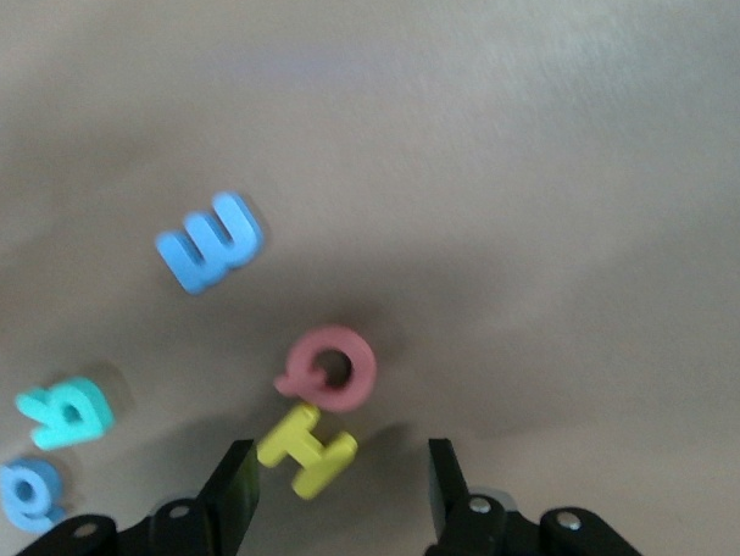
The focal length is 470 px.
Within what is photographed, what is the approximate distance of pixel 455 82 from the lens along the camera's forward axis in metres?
0.16

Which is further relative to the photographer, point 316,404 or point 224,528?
point 316,404

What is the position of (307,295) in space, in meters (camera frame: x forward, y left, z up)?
(0.180, 0.024, -0.007)

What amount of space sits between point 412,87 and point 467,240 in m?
0.06

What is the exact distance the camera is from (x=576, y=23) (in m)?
0.15

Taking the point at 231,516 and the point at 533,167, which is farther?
the point at 533,167

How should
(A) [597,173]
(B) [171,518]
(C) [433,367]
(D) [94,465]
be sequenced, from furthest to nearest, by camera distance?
(D) [94,465]
(C) [433,367]
(A) [597,173]
(B) [171,518]

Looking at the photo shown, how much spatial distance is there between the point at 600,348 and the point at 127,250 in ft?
0.60

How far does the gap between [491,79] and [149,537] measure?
0.16 m

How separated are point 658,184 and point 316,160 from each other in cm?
11.7

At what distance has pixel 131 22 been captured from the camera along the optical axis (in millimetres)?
169

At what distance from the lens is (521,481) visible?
0.18 meters

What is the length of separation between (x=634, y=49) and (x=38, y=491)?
0.953 ft

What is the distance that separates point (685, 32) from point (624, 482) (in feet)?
0.52

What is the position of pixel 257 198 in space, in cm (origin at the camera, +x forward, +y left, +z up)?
(17.5, 4.1, 2.9)

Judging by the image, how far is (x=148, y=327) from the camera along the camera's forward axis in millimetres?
192

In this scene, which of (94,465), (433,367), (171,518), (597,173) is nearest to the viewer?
(171,518)

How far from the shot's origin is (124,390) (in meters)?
0.20

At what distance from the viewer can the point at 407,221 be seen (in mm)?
170

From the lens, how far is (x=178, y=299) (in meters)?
0.19

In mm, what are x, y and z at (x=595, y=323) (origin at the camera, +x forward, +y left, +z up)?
(168, -81, -16)

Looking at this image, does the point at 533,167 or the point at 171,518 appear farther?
the point at 533,167

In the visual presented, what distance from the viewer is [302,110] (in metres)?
0.17
